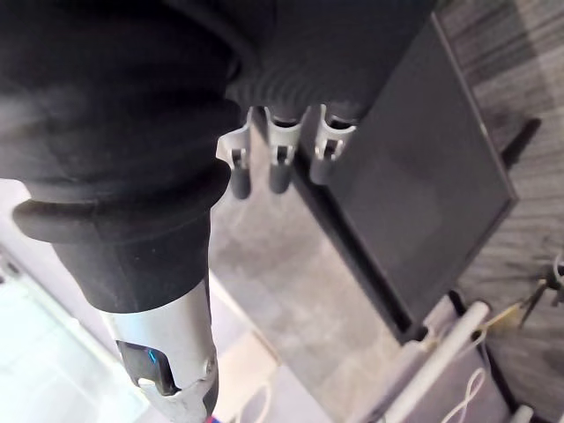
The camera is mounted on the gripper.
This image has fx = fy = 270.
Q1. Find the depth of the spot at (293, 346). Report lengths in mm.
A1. 336 mm.

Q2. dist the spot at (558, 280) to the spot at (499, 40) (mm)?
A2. 660 mm.

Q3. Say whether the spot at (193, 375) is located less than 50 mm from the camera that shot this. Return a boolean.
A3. False

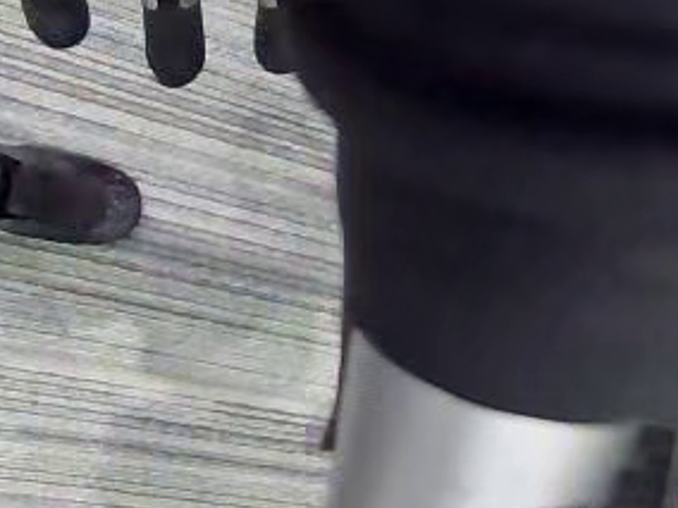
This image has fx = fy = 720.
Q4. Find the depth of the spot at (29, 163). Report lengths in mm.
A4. 472 mm.

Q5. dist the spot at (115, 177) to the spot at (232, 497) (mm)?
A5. 265 mm.

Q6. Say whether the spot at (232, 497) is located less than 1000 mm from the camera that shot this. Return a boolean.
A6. True

